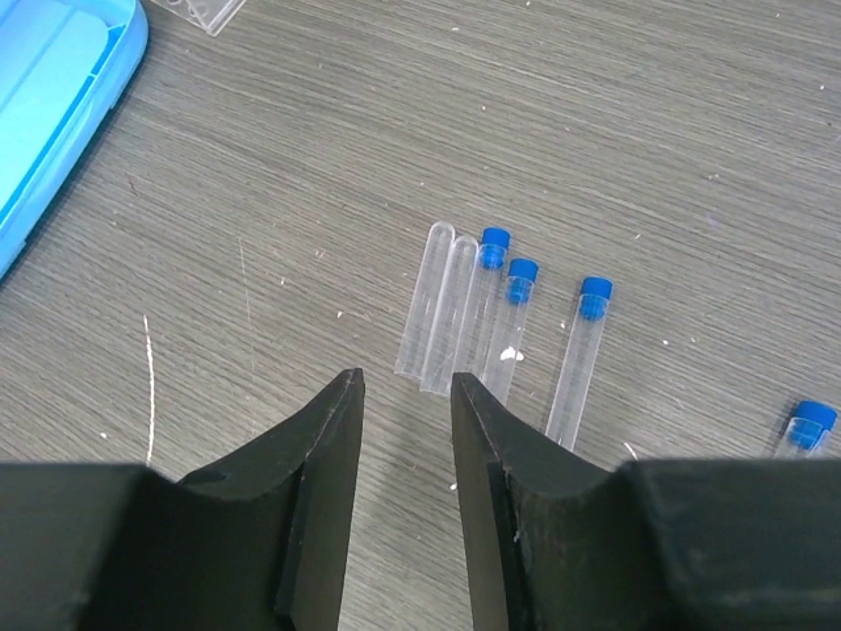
Projected onto the approach axis, the distance from the fingertips to the blue tray seen at <71, 53> comes to 23 centimeters.
To line up with the blue tray seen at <71, 53>, the gripper must shift left.
